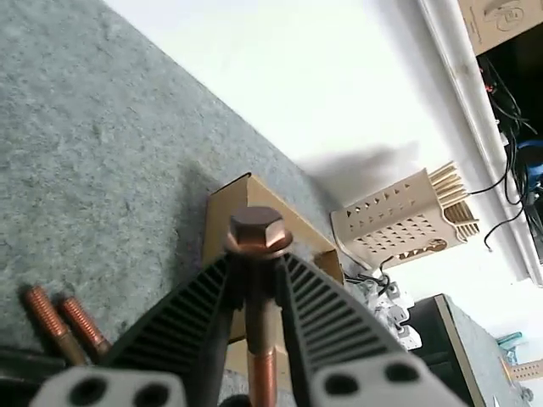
**Does the camera see pixel (x=244, y=35) from a shorter distance than pixel (x=305, y=353)?
[A] No [B] Yes**
A

**hey which is further back, pixel (x=392, y=234) or pixel (x=349, y=72)
[A] pixel (x=392, y=234) [B] pixel (x=349, y=72)**
A

**What is the depth separation between pixel (x=64, y=141) and pixel (x=344, y=195), the farther of the two?
[A] 43.2cm [B] 25.9cm**
A

